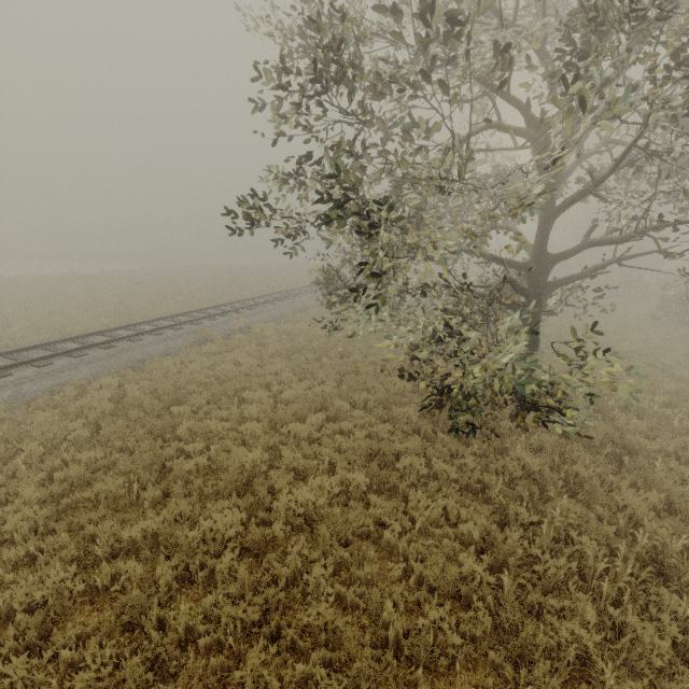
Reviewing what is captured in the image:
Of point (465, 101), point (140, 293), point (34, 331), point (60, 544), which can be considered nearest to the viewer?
point (60, 544)

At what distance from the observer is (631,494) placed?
6660mm

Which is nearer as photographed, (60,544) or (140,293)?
(60,544)

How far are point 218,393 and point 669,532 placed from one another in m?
10.3

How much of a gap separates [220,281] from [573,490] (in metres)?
32.2

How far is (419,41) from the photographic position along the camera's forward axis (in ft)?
16.6

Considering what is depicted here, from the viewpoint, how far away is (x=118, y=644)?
437 cm

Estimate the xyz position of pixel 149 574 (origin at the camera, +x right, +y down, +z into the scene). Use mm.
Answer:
(-2991, 3518, 5273)

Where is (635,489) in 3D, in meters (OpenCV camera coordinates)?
(5.75, 2.86, 6.80)

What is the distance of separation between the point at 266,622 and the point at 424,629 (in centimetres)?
203

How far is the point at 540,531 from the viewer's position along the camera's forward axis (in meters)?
5.74

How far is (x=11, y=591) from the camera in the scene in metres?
4.60

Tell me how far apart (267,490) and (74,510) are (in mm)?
3601

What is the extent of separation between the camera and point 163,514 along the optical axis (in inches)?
224

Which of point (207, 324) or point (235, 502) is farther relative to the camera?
point (207, 324)

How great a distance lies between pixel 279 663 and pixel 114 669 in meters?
1.90

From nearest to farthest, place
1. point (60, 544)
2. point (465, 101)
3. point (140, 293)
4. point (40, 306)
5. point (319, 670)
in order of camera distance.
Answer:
point (319, 670) < point (60, 544) < point (465, 101) < point (40, 306) < point (140, 293)

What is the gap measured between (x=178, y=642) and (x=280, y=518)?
2.14 m

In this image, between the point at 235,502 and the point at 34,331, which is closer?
the point at 235,502

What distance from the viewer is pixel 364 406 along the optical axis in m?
10.6

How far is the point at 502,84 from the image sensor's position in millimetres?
5082

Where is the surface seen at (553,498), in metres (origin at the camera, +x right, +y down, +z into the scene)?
(3.88, 2.86, 6.38)

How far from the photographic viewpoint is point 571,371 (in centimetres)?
616
